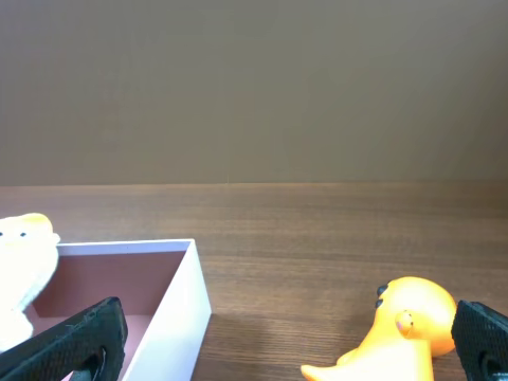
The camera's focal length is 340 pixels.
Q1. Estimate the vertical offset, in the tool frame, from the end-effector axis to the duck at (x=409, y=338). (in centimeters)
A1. 12.2 cm down

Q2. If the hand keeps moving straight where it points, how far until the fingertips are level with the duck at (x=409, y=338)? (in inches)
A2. 4.0 in

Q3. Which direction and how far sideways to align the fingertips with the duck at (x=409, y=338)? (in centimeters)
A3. 7.6 cm to the right

